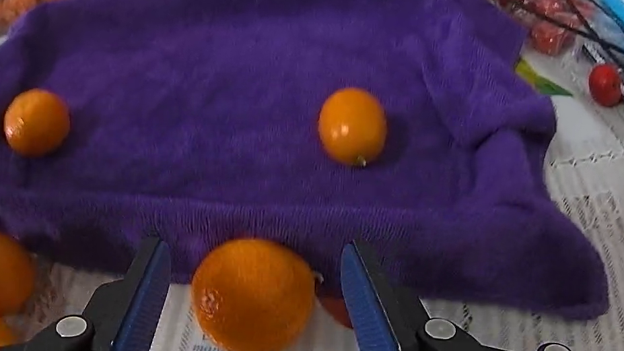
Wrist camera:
- Picture this frame reflected across its vertical center line. On which side of the small red fruit at (604, 81), left or right, does the small orange at (354, 117) land?
- right
- Which side of the small orange at (354, 117), left or right as the camera sees it, would you poke so that it slides farther from the small red fruit at (604, 81)?
- right
- If a portrait-mode effect kept the foreground crisp and blurred the background, which of the big orange at (253, 290) or the small red fruit at (604, 81) would end up sharper?
- the big orange
- If a pan meant to centre the purple towel at (193, 89) went the wrong way, which edge of the view would the purple towel at (193, 89) drift toward, left or right?
- left
- If the photo is cropped starting at the upper edge, would the big orange at (253, 290) be removed before the small red fruit at (604, 81)?
- no
